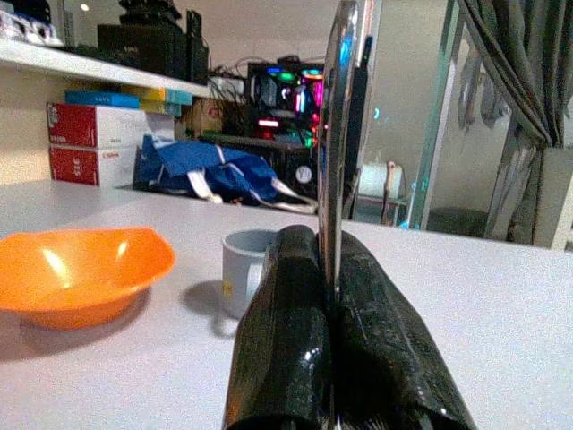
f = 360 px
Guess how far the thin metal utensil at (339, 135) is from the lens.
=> Roughly 0.057 m from the viewpoint.
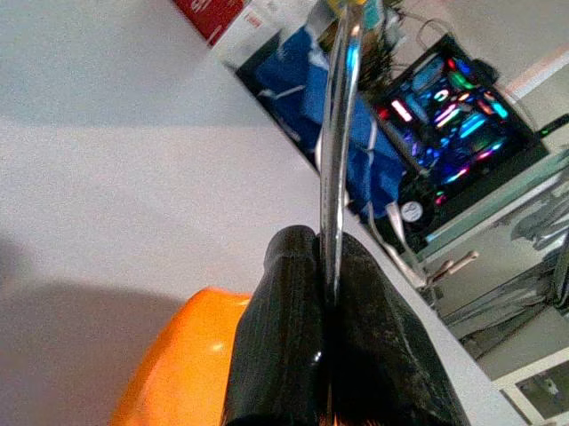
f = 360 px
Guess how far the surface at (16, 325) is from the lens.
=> Roughly 0.130 m from the viewpoint.
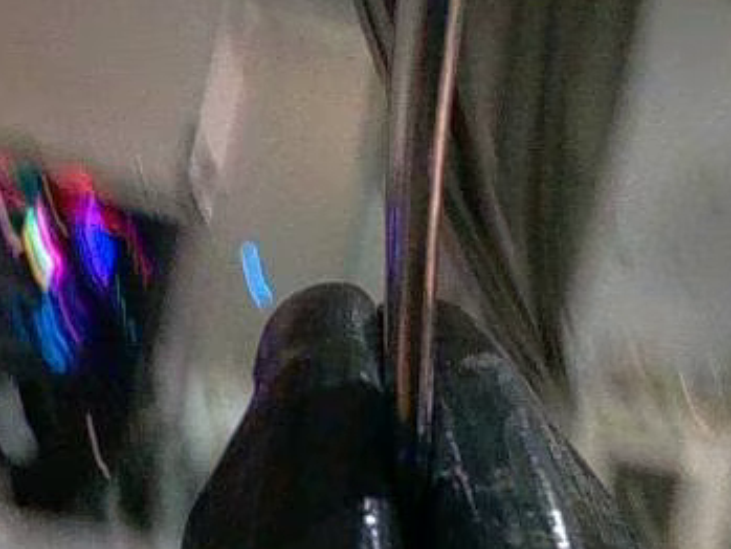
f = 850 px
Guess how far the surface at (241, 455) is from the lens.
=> Roughly 0.065 m from the viewpoint.
